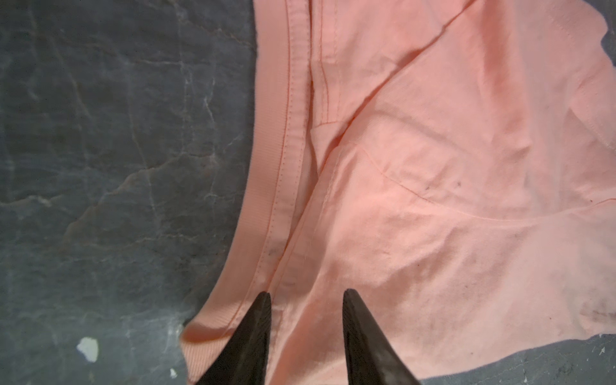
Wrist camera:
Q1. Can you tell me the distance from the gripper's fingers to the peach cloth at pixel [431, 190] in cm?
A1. about 8.6 cm

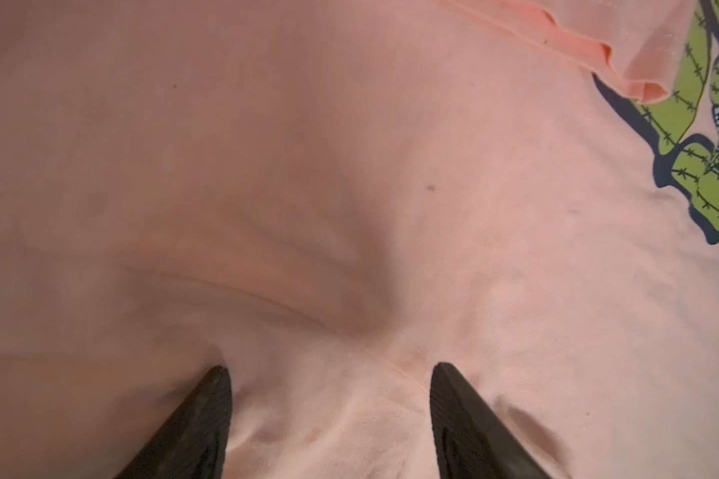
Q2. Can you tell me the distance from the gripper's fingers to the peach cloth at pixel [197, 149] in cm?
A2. about 7.1 cm

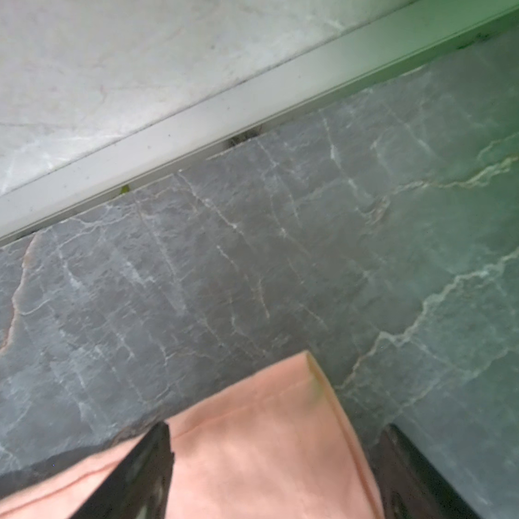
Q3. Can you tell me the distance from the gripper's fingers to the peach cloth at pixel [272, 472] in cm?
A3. about 1.6 cm

